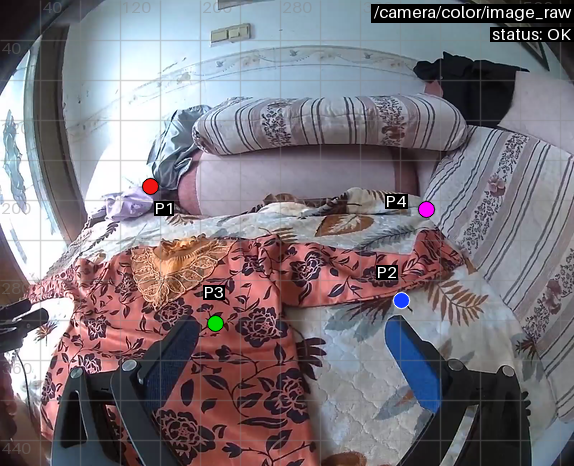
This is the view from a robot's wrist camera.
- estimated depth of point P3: 320mm
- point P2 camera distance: 328mm
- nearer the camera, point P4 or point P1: point P4
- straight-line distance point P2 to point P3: 303mm
